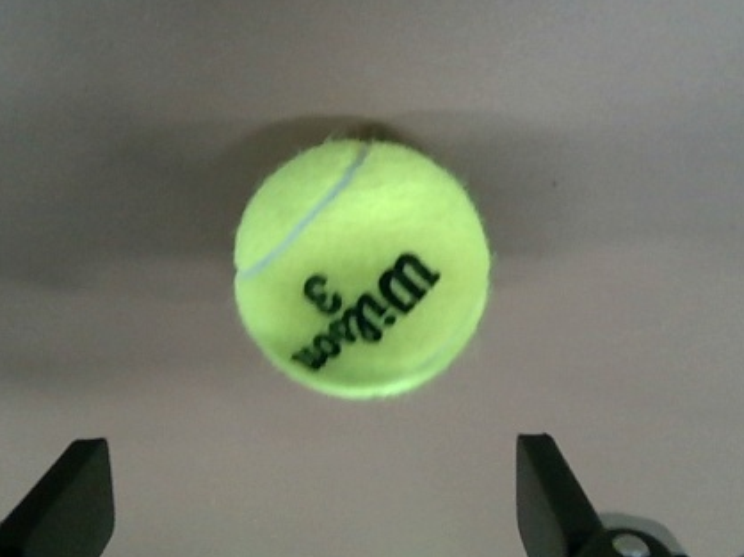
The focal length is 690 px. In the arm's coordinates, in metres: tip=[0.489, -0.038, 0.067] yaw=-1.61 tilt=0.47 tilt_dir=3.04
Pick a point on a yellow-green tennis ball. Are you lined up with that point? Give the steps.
Yellow-green tennis ball: pixel (362, 253)
Spot straight below the gripper: (331, 260)
Gap right in the picture ≈ 0.010 m
Gap up in the picture ≈ 0.043 m
Picture right, in the arm's axes = (cos(yaw), sin(yaw)) = (cos(-1.61), sin(-1.61)) = (-0.039, -0.999)
Picture up, in the arm's axes = (-sin(yaw), cos(yaw)) = (0.999, -0.039)
Move = gap right × picture right + gap up × picture up = 0.010 × (-0.039, -0.999) + 0.043 × (0.999, -0.039) = (0.043, -0.012) m
Goal = tip + move = (0.489, -0.038) + (0.043, -0.012) = (0.532, -0.050) m
Length of the move = √(0.043² + (-0.012)²) = 0.045 m
Lined up (within 0.02 m)? 0.045 ≥ 0.02, so no
